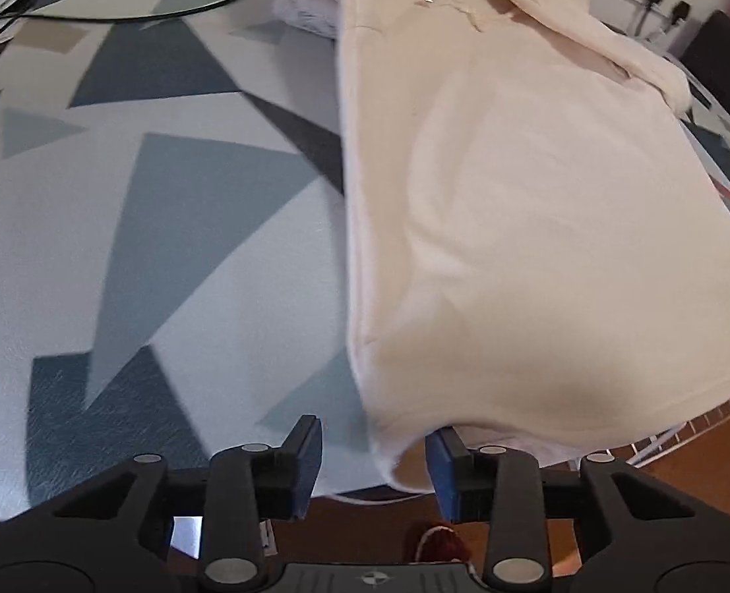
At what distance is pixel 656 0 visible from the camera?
0.618 meters

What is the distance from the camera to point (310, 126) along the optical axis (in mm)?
277

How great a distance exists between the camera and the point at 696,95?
0.599 m

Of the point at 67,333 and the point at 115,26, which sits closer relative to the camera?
the point at 67,333

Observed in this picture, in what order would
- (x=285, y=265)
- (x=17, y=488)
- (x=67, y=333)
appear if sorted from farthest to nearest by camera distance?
(x=285, y=265), (x=67, y=333), (x=17, y=488)

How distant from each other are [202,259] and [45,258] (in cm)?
7.5

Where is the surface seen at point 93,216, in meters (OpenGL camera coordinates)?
(-0.127, 0.038, -0.204)

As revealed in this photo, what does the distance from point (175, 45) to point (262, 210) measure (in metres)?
0.176

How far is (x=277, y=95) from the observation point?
0.287m

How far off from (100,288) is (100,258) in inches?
0.62

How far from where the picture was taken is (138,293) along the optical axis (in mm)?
190

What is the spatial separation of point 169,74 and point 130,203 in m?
0.119

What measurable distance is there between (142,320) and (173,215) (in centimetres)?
5.7

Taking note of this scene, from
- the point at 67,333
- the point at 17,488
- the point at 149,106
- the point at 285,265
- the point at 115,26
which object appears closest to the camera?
the point at 17,488

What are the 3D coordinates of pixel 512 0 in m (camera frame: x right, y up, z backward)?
(0.158, 0.324, -0.450)

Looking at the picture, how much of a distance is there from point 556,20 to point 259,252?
41.9 cm

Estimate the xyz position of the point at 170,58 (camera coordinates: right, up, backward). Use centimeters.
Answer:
(-13.2, 16.3, -28.8)

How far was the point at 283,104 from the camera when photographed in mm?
283

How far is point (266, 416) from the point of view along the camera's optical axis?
0.176 meters

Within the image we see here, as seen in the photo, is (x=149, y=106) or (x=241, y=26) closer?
(x=149, y=106)

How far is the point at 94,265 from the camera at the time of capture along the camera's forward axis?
0.628ft

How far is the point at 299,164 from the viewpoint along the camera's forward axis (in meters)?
0.255

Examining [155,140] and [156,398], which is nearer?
[156,398]
